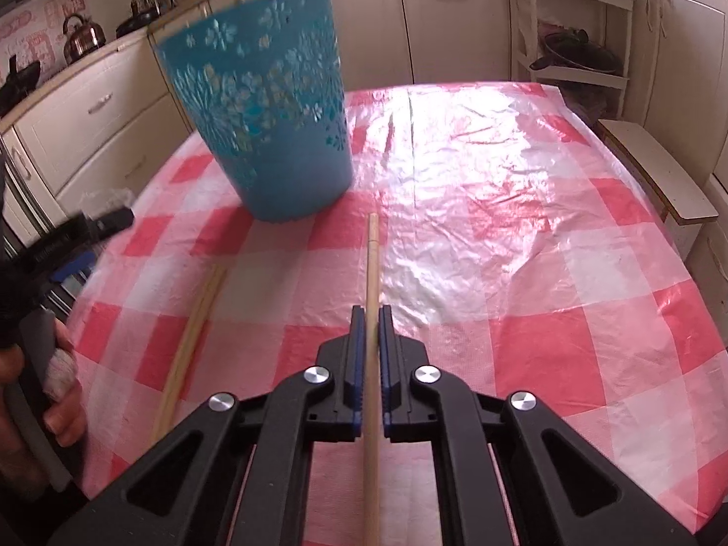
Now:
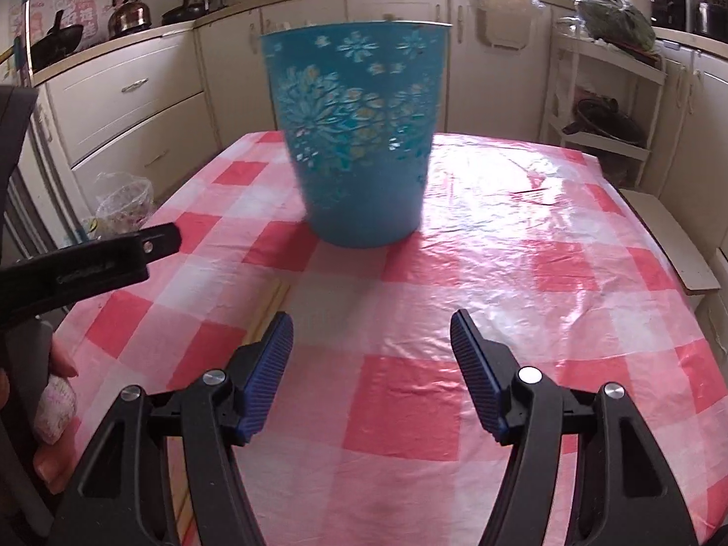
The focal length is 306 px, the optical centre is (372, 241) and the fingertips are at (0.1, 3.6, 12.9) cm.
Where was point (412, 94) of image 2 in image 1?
[290, 62]
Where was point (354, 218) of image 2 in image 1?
[275, 193]
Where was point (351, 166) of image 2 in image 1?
[252, 146]
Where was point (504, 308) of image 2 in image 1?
[433, 263]
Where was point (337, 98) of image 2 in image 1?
[217, 86]
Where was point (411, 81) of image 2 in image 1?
[285, 51]
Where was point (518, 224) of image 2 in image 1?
[458, 169]
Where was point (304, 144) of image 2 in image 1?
[209, 135]
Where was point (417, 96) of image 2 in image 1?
[298, 63]
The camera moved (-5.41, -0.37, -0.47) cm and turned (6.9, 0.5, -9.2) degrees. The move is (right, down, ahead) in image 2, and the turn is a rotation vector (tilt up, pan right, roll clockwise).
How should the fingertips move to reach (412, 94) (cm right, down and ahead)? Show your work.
Match in image 1: (290, 62)
Lens distortion: too large to triangulate
Estimated depth ≈ 15.9 cm
Right of the camera ≈ 2.3 cm
Down from the camera ≈ -8.4 cm
From the fingertips = (right, down, depth) - fingertips = (2.3, -8.4, 15.9) - (0.1, 3.6, 12.9) = (2.2, -12.0, 3.0) cm
Between the fingers? no
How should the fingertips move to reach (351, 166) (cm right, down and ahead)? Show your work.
Match in image 1: (252, 146)
Lens distortion: too large to triangulate
Estimated depth ≈ 18.3 cm
Right of the camera = (x - centre x) * depth / focal length = (351 - 372) * 18.3 / 306 = -1.3 cm
Down from the camera = (y - centre y) * depth / focal length = (166 - 241) * 18.3 / 306 = -4.5 cm
From the fingertips = (right, down, depth) - fingertips = (-1.3, -4.5, 18.3) - (0.1, 3.6, 12.9) = (-1.4, -8.1, 5.4) cm
Between the fingers? no
